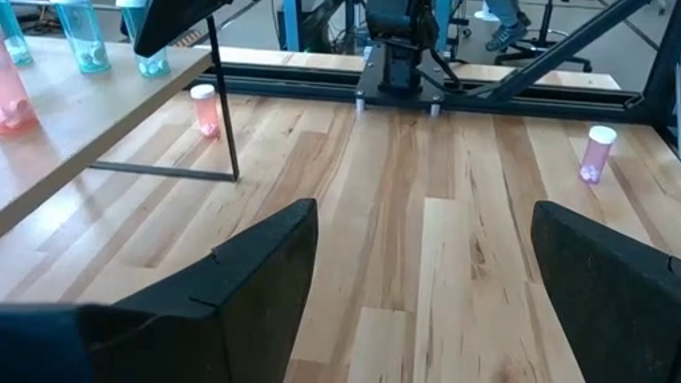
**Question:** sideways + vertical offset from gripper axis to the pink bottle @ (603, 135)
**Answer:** 21.3 centimeters right / 9.1 centimeters down

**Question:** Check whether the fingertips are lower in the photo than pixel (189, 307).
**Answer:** no

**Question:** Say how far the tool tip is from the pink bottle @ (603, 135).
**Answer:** roughly 41.4 centimeters

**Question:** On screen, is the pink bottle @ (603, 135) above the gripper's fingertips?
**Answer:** yes

